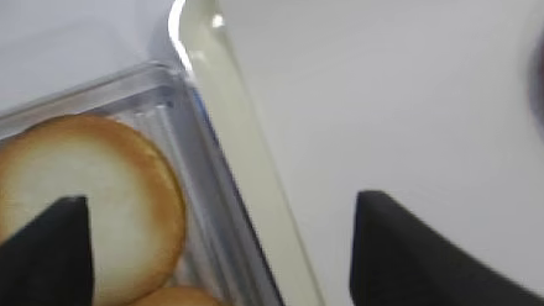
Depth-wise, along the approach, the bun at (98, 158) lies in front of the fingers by 13.3 centimetres.
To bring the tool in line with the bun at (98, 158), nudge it left.
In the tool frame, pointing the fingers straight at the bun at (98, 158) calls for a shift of 4.9 centimetres to the left and 3.9 centimetres down.
